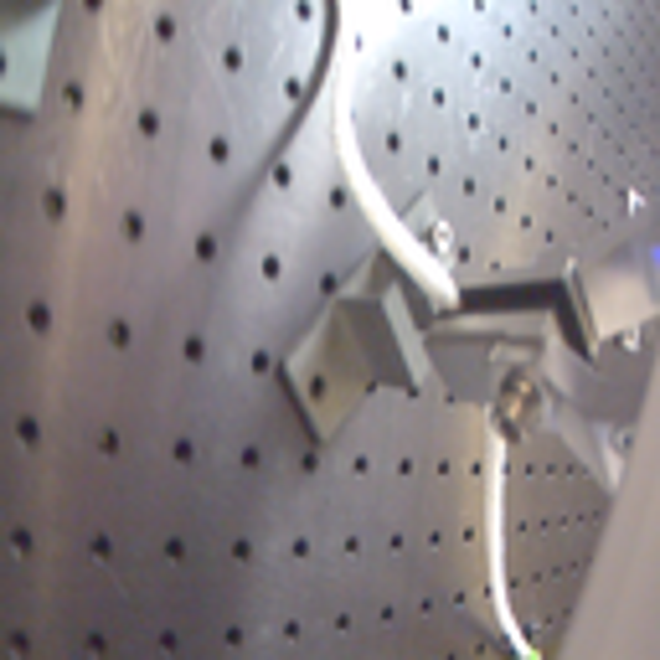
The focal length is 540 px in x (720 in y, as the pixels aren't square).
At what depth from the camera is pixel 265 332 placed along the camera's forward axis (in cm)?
18.8

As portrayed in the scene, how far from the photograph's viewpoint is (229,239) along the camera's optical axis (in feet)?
0.585

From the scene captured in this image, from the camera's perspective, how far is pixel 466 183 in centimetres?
25.6

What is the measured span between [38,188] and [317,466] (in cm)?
12.3

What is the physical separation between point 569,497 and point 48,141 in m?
0.323

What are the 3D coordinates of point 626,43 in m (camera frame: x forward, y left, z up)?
(0.373, -0.236, 0.177)

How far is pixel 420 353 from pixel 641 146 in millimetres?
320

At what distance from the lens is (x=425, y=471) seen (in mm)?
239

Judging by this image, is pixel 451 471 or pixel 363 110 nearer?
pixel 363 110

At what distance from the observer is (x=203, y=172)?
17.1 cm

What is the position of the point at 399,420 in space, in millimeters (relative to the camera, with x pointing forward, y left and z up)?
(228, -27, -27)

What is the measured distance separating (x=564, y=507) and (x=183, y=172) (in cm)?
27.8

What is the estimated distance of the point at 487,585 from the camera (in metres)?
0.274

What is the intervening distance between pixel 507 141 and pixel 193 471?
0.202 meters

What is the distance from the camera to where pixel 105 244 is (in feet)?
0.502

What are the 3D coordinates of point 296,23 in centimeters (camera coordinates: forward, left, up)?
(19.0, 1.4, 8.8)

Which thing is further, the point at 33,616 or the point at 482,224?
the point at 482,224

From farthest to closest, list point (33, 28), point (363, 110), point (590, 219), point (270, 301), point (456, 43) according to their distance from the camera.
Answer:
point (590, 219), point (456, 43), point (363, 110), point (270, 301), point (33, 28)

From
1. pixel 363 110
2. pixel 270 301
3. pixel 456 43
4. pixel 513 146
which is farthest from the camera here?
pixel 513 146

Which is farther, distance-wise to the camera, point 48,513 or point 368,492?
point 368,492

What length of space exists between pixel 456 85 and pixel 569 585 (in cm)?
25.7

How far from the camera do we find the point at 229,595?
182mm

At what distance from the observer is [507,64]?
0.887 ft
